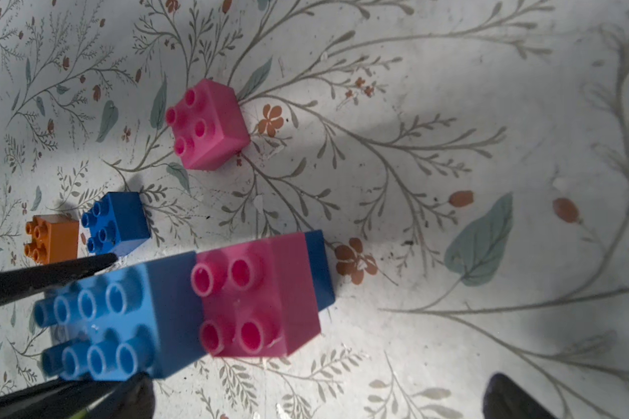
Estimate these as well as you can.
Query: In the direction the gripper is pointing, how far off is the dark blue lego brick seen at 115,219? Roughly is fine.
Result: Approximately 11 centimeters.
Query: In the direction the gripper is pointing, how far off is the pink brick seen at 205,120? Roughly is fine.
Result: Approximately 9 centimeters.
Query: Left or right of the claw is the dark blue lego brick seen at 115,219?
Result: The dark blue lego brick seen at 115,219? left.
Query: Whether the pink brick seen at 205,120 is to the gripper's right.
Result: No.
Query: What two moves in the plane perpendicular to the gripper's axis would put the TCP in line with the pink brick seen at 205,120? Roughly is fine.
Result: Move the gripper 6 centimeters left and 5 centimeters up.
